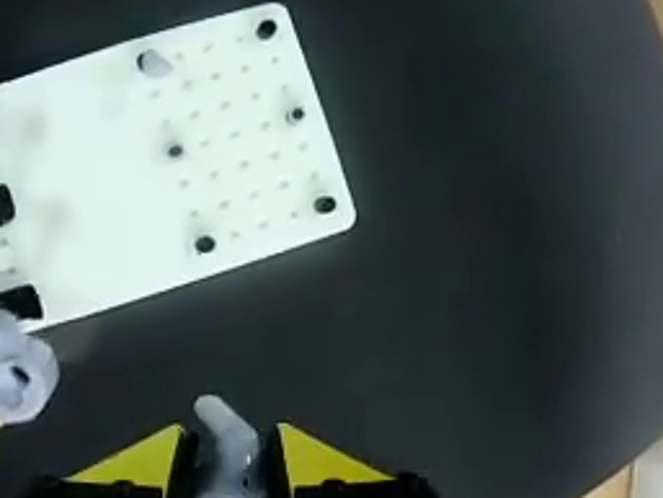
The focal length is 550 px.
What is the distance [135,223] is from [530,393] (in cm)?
33.0

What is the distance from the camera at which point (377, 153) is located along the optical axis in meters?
0.37

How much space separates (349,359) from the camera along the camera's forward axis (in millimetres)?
371

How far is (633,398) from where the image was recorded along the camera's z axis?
18.08 inches

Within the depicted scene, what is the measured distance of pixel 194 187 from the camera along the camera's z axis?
0.33 m

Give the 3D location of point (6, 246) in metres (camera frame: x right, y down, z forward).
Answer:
(-0.199, -0.001, 0.295)

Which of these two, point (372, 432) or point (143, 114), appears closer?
point (143, 114)

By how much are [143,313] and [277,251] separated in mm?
94

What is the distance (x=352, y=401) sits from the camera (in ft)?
1.23

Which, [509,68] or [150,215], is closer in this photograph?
[150,215]

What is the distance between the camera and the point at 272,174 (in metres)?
0.34

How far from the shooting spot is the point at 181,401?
340mm

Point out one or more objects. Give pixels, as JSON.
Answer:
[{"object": "earbud", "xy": [220, 450]}]

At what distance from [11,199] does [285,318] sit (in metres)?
0.19

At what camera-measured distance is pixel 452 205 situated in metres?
0.39

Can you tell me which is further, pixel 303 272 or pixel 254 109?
pixel 303 272

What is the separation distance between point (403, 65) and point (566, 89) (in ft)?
0.50

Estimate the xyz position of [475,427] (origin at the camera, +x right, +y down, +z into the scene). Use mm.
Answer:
(117, 139, 405)
